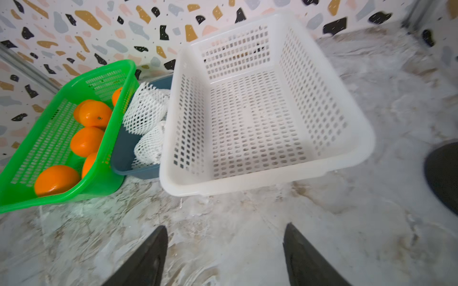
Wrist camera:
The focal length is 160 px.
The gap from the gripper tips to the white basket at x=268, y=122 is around 0.271 m.
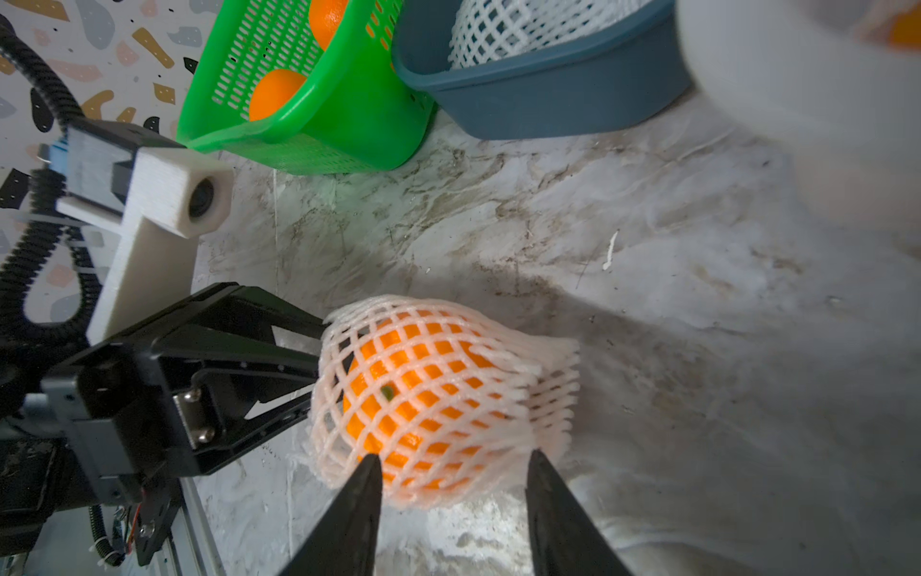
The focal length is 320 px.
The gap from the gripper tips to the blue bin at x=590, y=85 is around 0.150 m.
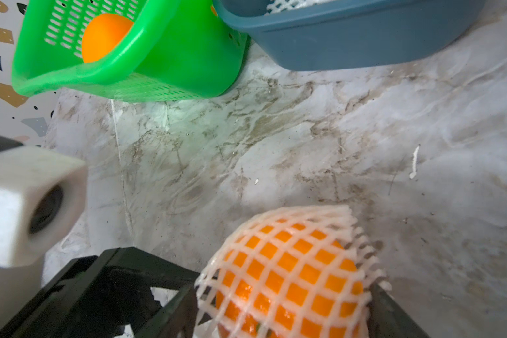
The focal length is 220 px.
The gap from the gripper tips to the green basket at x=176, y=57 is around 0.155 m.
